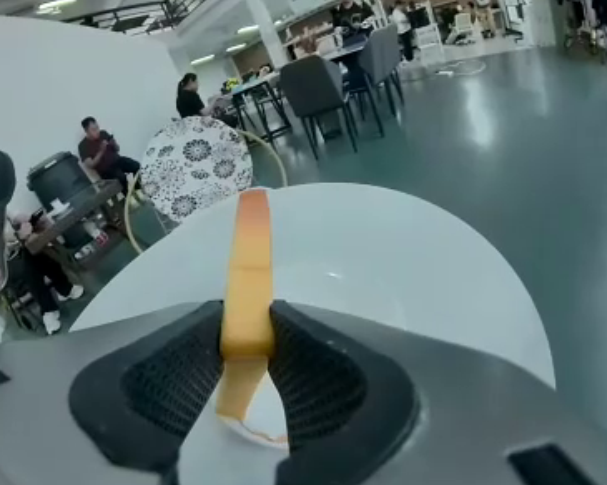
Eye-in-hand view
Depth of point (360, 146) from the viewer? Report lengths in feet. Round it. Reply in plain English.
That's 6 ft.
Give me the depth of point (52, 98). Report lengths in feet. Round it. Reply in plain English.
About 5 ft from the camera.
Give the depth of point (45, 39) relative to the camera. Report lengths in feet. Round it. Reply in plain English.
The camera is 4 ft from point (45, 39).
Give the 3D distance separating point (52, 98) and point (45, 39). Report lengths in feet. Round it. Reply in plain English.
Close to 3 ft.
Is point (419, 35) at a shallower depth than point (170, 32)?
No
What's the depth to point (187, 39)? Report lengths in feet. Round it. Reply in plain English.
I'd estimate 13 ft.
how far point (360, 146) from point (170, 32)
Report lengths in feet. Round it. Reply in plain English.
Somewhere around 18 ft.
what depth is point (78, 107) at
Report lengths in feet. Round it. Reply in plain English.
It's 6 ft away.
